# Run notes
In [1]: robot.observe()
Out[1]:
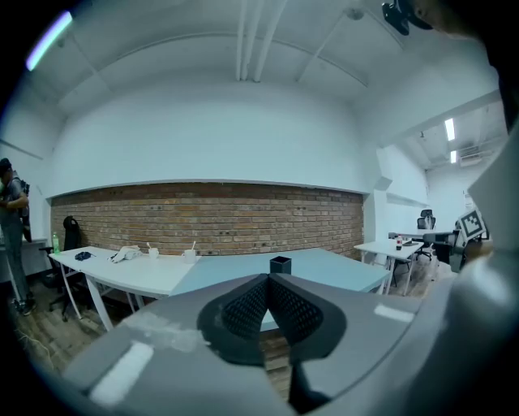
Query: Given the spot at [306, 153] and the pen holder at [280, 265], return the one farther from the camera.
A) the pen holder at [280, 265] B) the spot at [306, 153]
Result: B) the spot at [306, 153]
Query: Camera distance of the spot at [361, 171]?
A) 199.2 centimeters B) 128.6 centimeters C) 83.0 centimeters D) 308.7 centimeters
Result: B) 128.6 centimeters
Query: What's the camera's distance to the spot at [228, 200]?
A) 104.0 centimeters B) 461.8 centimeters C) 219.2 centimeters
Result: A) 104.0 centimeters
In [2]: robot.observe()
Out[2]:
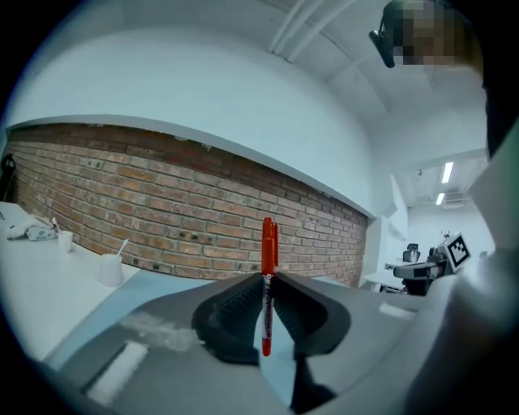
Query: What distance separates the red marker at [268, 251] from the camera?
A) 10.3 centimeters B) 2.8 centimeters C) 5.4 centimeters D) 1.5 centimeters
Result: A) 10.3 centimeters
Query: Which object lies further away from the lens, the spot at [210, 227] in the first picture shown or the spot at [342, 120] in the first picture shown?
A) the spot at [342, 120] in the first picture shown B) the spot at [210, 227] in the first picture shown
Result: A) the spot at [342, 120] in the first picture shown
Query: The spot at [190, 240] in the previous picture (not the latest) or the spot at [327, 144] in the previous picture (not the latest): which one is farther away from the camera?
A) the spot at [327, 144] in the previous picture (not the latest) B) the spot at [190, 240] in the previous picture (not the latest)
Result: A) the spot at [327, 144] in the previous picture (not the latest)
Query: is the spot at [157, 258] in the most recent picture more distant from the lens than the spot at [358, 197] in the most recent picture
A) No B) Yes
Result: A) No
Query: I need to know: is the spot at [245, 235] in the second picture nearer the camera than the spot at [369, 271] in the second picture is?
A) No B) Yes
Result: B) Yes
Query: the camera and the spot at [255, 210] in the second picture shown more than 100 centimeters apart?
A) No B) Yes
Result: A) No
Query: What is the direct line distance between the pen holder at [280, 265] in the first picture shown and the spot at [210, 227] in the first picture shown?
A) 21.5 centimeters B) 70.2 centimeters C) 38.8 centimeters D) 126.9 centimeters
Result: B) 70.2 centimeters
